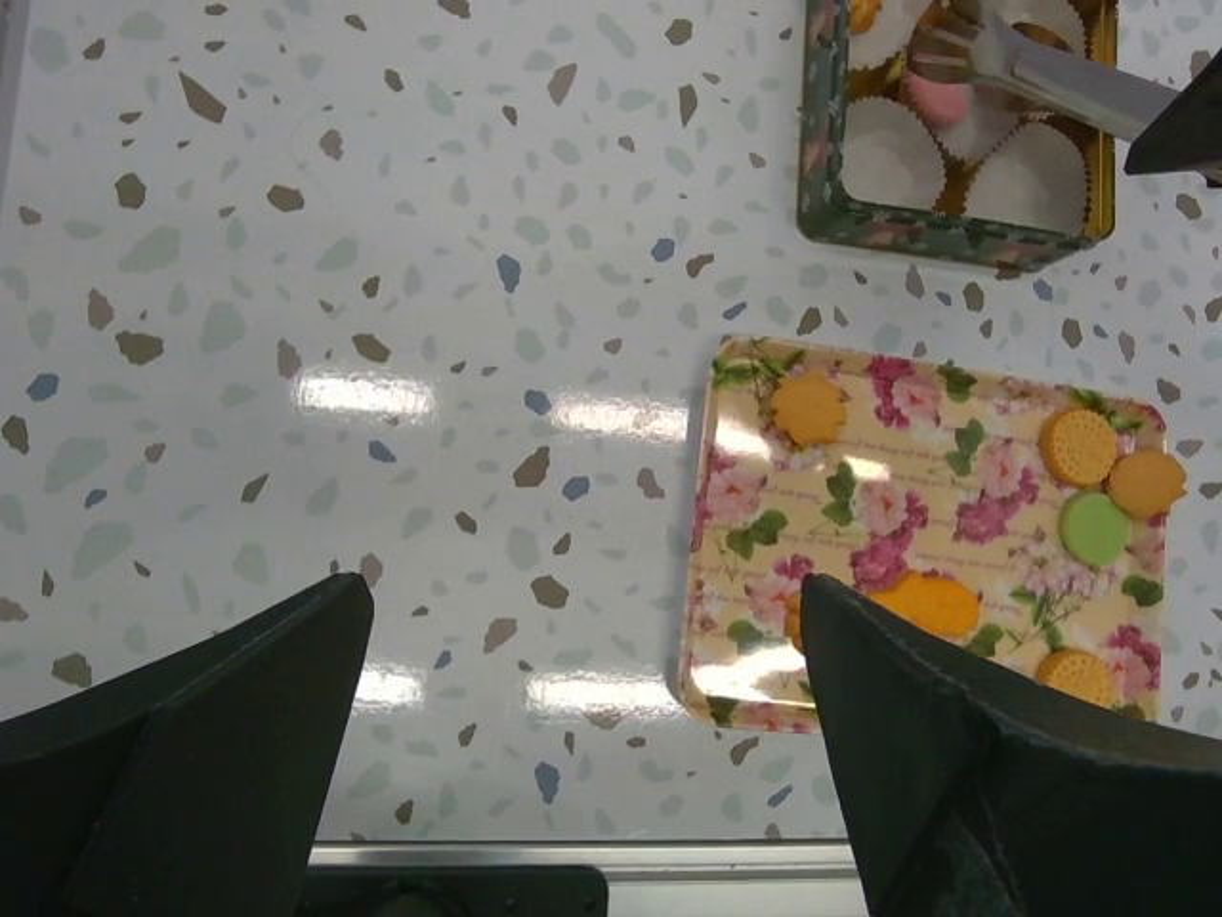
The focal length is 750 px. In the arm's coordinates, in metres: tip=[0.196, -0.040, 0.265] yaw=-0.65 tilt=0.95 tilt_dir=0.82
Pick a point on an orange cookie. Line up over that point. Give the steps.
Orange cookie: at (1148, 478)
Going straight down, the gripper lands at: (531, 556)
Error right in the image ≈ 0.363 m
Error up in the image ≈ 0.046 m
Image right, in the arm's axes = (cos(yaw), sin(yaw)) = (cos(-0.65), sin(-0.65)) = (0.796, -0.605)
Image up, in the arm's axes = (-sin(yaw), cos(yaw)) = (0.605, 0.796)
Move = error right × image right + error up × image up = 0.363 × (0.796, -0.605) + 0.046 × (0.605, 0.796) = (0.317, -0.183) m
New position = tip + move = (0.196, -0.040) + (0.317, -0.183) = (0.513, -0.223) m
Length of the move = √(0.317² + (-0.183)²) = 0.366 m
Already lined up (within 0.02 m)? 0.366 ≥ 0.02, so no
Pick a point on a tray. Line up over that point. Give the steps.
Tray: at (936, 482)
Going straight down, the gripper lands at: (531, 556)
Error right in the image ≈ 0.235 m
Error up in the image ≈ 0.043 m
Image right, in the arm's axes = (cos(yaw), sin(yaw)) = (cos(-0.65), sin(-0.65)) = (0.796, -0.605)
Image up, in the arm's axes = (-sin(yaw), cos(yaw)) = (0.605, 0.796)
Move = error right × image right + error up × image up = 0.235 × (0.796, -0.605) + 0.043 × (0.605, 0.796) = (0.213, -0.108) m
New position = tip + move = (0.196, -0.040) + (0.213, -0.108) = (0.409, -0.148) m
Length of the move = √(0.213² + (-0.108)²) = 0.239 m
Already lined up (within 0.02 m)? 0.239 ≥ 0.02, so no
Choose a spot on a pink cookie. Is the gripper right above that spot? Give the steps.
Pink cookie: at (940, 104)
Going straight down, the gripper lands at: (531, 556)
Error right in the image ≈ 0.233 m
Error up in the image ≈ 0.265 m
Image right, in the arm's axes = (cos(yaw), sin(yaw)) = (cos(-0.65), sin(-0.65)) = (0.796, -0.605)
Image up, in the arm's axes = (-sin(yaw), cos(yaw)) = (0.605, 0.796)
Move = error right × image right + error up × image up = 0.233 × (0.796, -0.605) + 0.265 × (0.605, 0.796) = (0.346, 0.070) m
New position = tip + move = (0.196, -0.040) + (0.346, 0.070) = (0.542, 0.030) m
Length of the move = √(0.346² + 0.070²) = 0.353 m
Lined up (within 0.02 m)? 0.353 ≥ 0.02, so no
